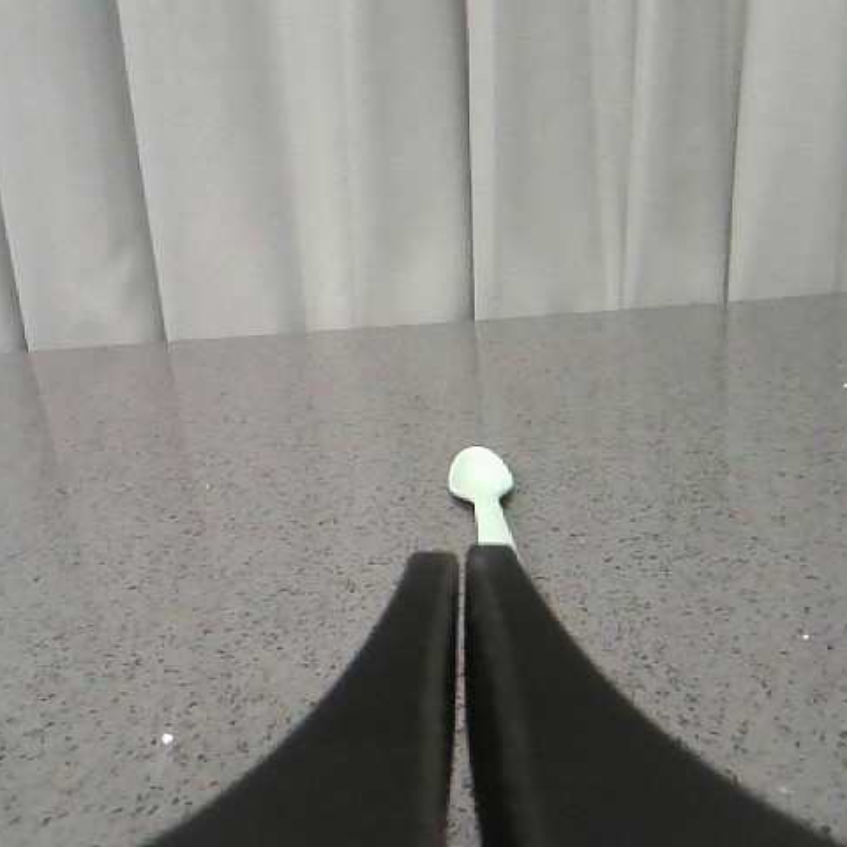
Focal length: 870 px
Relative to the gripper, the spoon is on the right.
